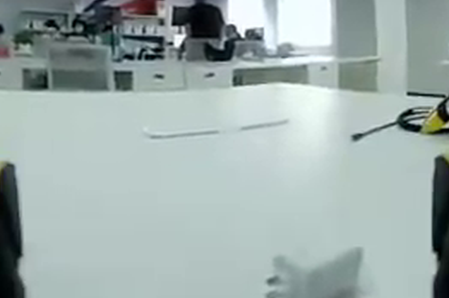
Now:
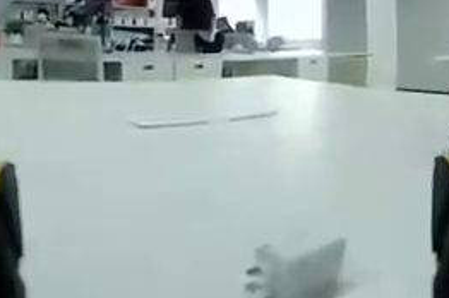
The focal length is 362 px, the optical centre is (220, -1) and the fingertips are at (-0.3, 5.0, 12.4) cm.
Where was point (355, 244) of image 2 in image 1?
[370, 253]
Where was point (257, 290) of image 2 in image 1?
out of view
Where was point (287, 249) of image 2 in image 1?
[303, 258]
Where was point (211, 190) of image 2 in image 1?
[224, 200]
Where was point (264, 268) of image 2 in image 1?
[283, 277]
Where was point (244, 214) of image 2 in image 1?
[258, 223]
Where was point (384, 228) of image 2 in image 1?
[398, 236]
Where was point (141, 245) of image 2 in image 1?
[154, 255]
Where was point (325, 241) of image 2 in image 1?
[341, 251]
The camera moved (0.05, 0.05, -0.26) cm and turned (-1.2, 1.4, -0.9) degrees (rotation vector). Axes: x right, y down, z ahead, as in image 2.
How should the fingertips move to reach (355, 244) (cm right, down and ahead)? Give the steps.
Same point in image 1: (370, 253)
Lens distortion: too large to triangulate
Depth: about 21.4 cm
Right of the camera: about 10.2 cm
Down from the camera: about 18.6 cm
Offset = (right, down, depth) - fingertips = (10.2, 18.6, 21.4) - (-0.3, 5.0, 12.4) = (10.5, 13.6, 9.0) cm
Is that point where the fingertips would close? no
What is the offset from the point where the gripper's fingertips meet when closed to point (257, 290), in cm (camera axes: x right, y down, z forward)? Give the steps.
Same point in image 1: out of view, so can't triangulate
Depth: about 16.0 cm
Right of the camera: about 2.2 cm
Down from the camera: about 17.1 cm
Offset = (right, down, depth) - fingertips = (2.2, 17.1, 16.0) - (-0.3, 5.0, 12.4) = (2.5, 12.1, 3.6) cm
Is that point where the fingertips would close? no
